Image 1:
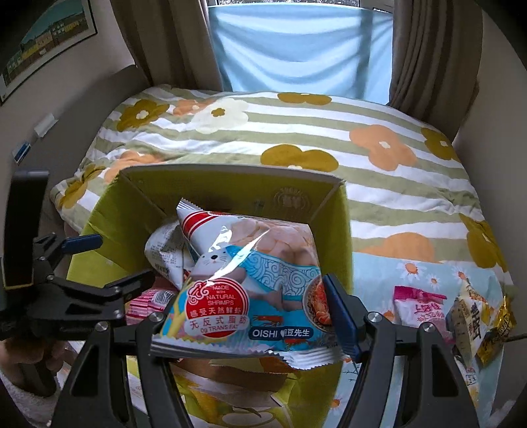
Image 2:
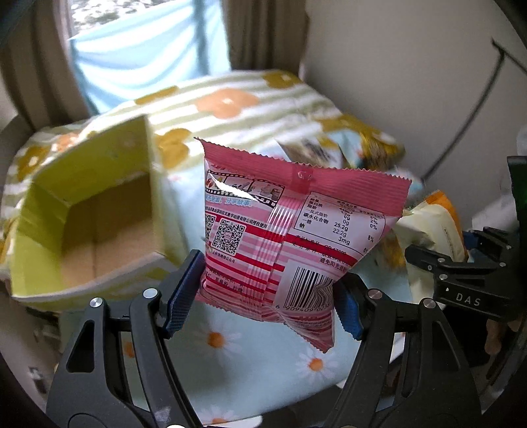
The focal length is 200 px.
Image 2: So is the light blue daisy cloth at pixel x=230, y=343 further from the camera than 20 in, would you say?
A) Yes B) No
B
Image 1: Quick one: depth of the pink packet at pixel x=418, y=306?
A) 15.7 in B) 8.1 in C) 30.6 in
B
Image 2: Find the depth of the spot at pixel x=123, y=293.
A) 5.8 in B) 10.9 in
A
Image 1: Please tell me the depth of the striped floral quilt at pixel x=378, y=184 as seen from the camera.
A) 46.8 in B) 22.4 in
B
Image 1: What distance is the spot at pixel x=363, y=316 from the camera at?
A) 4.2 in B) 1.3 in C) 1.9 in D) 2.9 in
D
